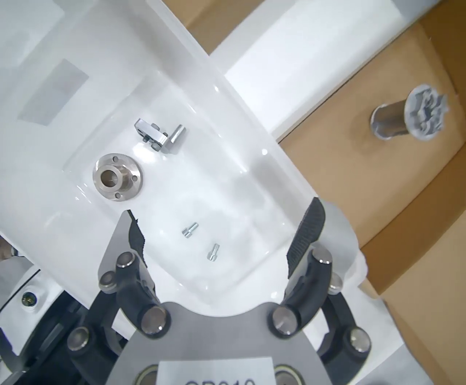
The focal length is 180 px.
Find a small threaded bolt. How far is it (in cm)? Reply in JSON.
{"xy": [212, 254], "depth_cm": 24.7}
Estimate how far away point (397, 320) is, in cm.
18.5
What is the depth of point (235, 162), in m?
0.224
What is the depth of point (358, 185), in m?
0.253
